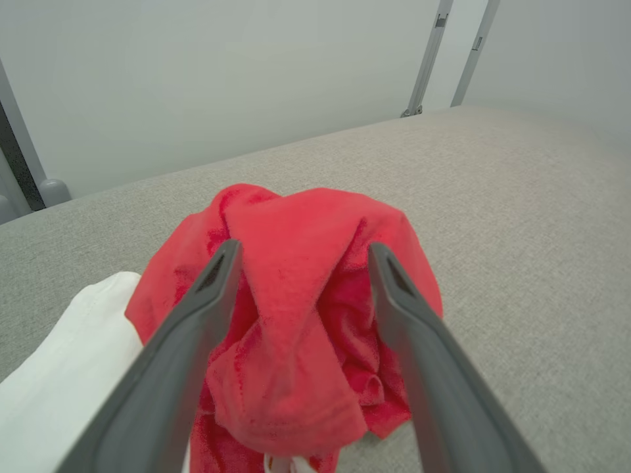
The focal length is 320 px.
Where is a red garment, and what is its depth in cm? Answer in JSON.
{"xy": [302, 389], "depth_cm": 10.4}
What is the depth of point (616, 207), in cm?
38.4
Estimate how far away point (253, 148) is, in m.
0.752
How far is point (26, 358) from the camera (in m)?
0.187
